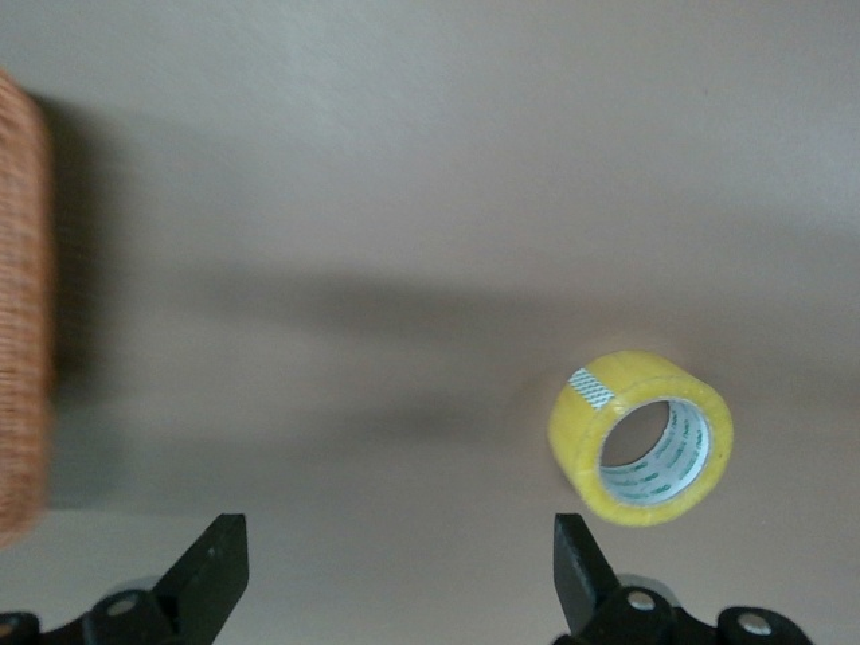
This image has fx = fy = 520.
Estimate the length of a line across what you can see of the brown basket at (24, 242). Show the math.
Physical span ≈ 20.6 cm
Edge pixels: (26, 96), (26, 530)
Apparent span = 530 − 96 = 434 px
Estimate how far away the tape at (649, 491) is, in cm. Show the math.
Physical span ≈ 12.2 cm
Edge pixels: (561, 394), (712, 486)
Apparent span = √((712 − 561)² + (486 − 394)²) = 177 px
Depth = focal length × physical span / apparent span = 520 × 12.2 / 177 = 35.8 cm
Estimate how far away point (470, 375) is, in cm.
34.5
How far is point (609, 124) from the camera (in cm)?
31.2
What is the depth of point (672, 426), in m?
0.376
